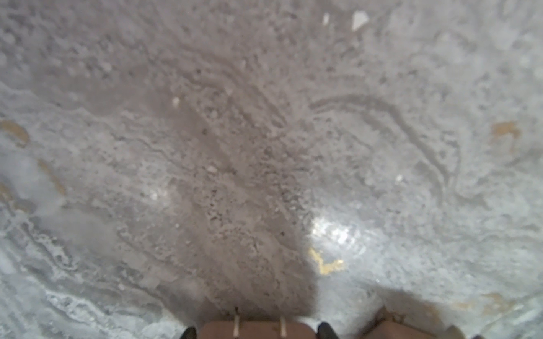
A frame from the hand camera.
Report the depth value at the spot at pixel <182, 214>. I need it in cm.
7.5

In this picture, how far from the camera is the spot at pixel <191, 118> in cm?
6.5

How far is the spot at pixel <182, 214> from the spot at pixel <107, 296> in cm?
4.3

